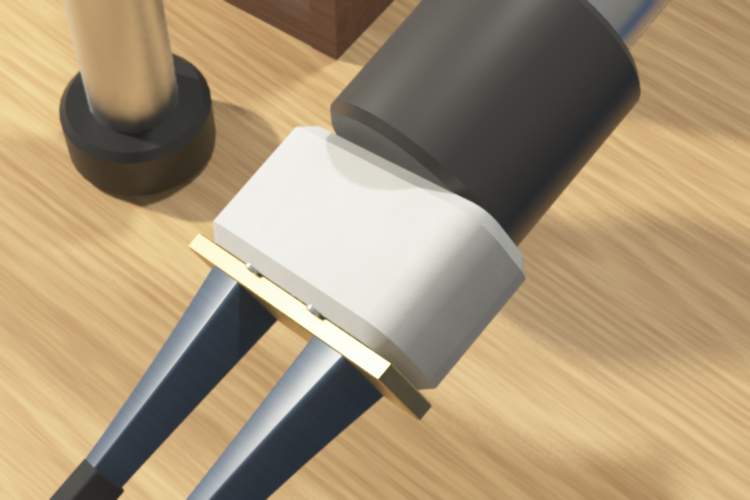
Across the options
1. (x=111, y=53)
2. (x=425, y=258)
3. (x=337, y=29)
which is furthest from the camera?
(x=337, y=29)

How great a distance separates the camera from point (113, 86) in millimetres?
693

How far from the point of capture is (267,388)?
677 millimetres

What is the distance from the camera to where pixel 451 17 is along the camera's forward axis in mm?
406

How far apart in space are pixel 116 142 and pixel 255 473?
365mm

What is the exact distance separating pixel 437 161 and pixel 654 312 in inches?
13.31

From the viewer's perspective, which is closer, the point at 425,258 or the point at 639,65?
the point at 425,258

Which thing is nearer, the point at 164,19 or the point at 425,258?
the point at 425,258

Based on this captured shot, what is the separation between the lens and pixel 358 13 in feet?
2.596

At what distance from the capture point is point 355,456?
656 millimetres

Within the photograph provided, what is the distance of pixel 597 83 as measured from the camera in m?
0.406

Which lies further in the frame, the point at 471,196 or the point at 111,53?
the point at 111,53

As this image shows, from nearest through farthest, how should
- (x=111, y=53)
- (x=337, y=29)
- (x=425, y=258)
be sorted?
(x=425, y=258) < (x=111, y=53) < (x=337, y=29)

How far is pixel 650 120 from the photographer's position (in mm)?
773

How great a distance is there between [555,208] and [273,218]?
1.111 feet

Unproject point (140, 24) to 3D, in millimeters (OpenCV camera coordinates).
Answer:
(-111, -106, 665)

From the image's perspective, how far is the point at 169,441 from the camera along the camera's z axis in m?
0.661

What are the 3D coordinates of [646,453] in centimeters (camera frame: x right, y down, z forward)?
(12.7, 9.5, 65.8)

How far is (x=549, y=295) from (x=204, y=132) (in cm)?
19.7

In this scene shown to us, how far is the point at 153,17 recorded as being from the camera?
66.9cm

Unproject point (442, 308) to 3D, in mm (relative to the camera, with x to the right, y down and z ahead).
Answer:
(18, 16, 380)

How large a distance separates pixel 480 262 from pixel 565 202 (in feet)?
1.201

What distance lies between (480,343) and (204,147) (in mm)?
180
